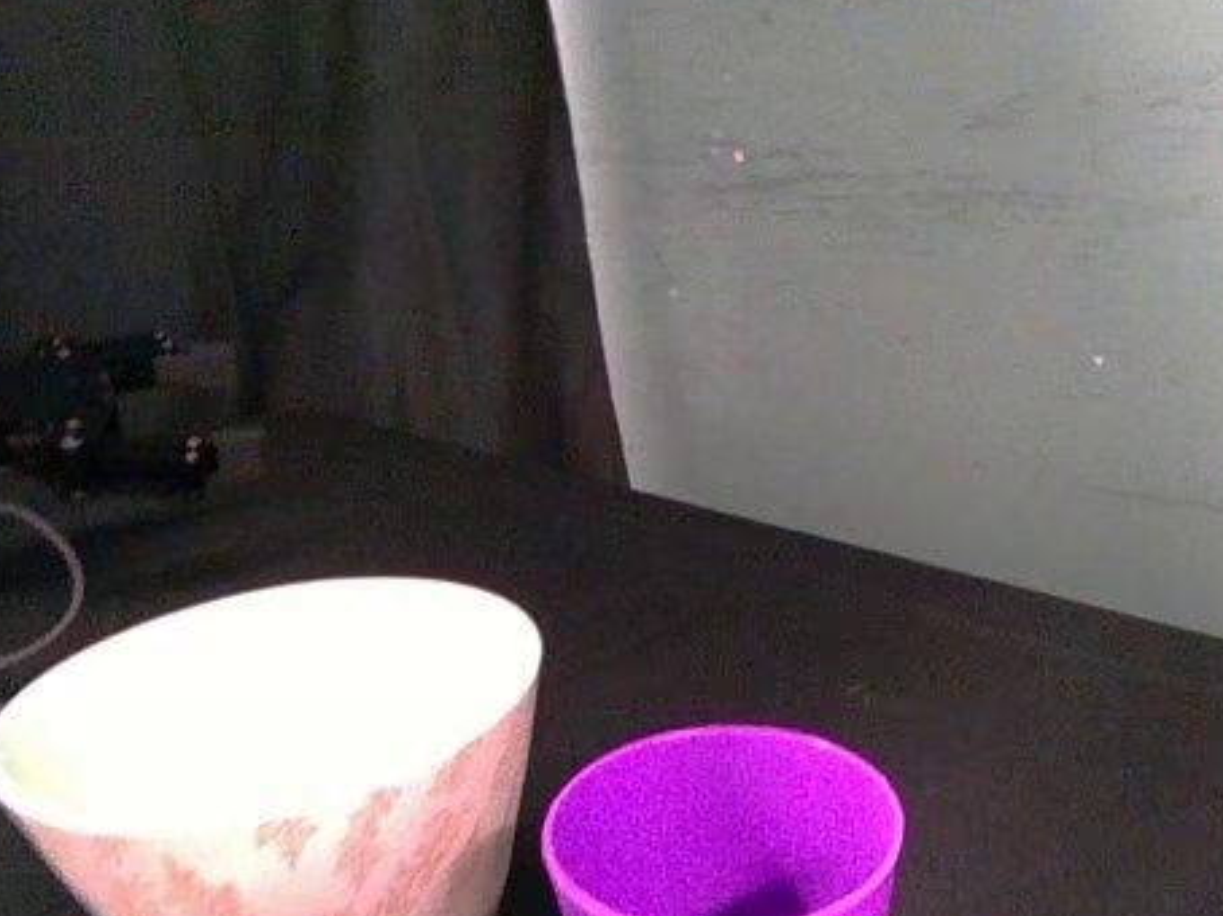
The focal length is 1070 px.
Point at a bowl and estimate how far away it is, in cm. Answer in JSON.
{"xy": [289, 879], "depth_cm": 21.8}
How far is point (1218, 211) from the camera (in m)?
0.634
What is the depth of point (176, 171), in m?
0.828
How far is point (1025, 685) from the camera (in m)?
0.395
